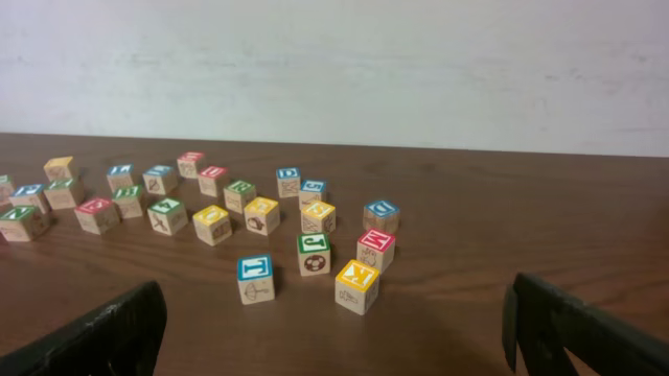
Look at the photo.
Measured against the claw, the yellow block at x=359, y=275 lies right.
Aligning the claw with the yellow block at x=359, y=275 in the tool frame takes 0.9 inches right and 4.9 inches down.
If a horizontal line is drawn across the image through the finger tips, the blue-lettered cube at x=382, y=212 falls above it.
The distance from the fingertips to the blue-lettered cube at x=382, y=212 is 11.6 inches.
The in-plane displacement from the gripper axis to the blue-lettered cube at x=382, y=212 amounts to 2.2 inches right and 4.5 inches down.
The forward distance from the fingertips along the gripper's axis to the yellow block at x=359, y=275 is 6.6 inches.
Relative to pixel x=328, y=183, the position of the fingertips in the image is lower.
